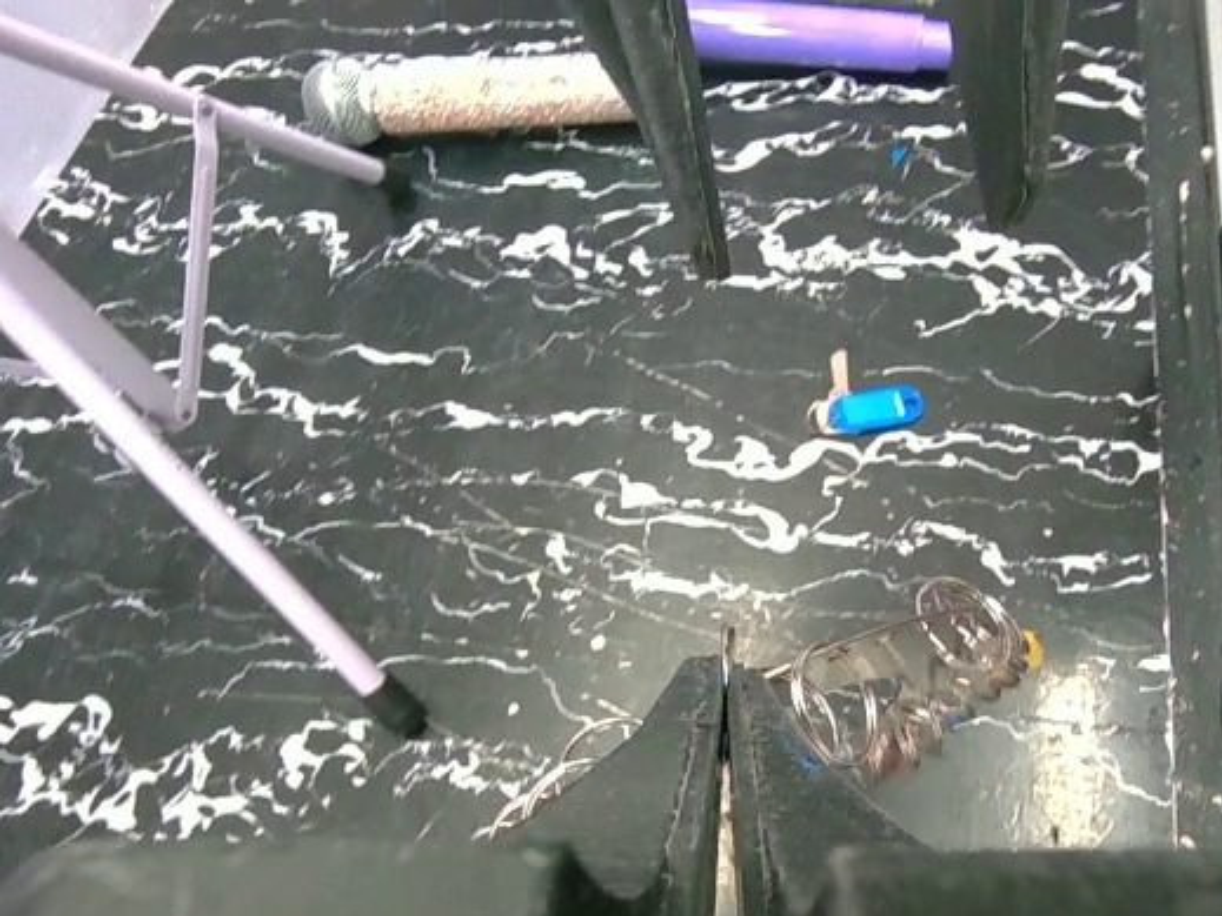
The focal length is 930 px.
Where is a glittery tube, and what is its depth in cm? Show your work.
Location: (427, 95)
Endpoints: (498, 60), (502, 128)
Size in the image = √((502 − 498)² + (128 − 60)²) = 68 px
Real size ≈ 4.0 cm
Depth = focal length × real size / size in the image = 930 × 4.0 / 68 = 54.7 cm
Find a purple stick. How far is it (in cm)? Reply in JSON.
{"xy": [818, 36], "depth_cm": 57.0}
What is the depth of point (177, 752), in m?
0.427
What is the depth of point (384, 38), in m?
0.647
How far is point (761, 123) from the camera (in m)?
0.574
